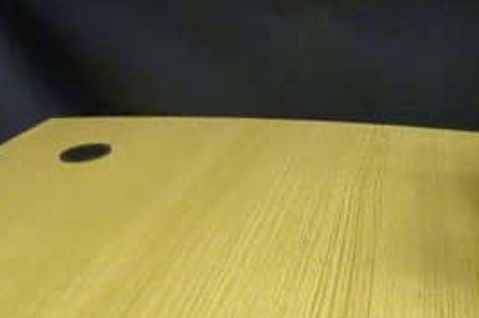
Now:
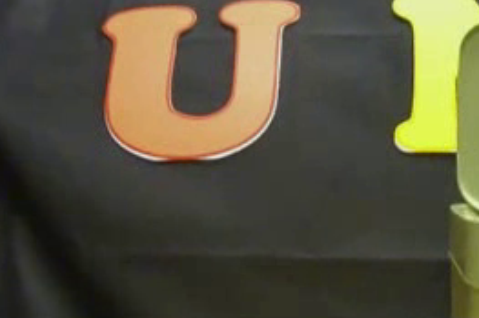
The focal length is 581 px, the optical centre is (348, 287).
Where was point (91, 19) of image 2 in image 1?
out of view
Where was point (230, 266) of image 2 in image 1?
[208, 5]
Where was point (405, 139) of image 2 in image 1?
out of view
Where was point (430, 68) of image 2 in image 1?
out of view
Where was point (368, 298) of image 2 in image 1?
[374, 41]
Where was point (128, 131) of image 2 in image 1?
out of view
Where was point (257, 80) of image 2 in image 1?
out of view
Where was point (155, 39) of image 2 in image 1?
out of view
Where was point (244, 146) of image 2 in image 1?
out of view
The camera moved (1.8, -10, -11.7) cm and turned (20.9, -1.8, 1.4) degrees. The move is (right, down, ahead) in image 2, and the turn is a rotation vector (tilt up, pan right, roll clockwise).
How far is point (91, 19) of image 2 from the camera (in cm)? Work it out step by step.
Same point in image 1: out of view, so can't triangulate
Depth: about 74.2 cm
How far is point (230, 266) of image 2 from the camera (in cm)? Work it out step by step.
Same point in image 1: (208, 5)
Lens distortion: too large to triangulate
Depth: about 81.1 cm
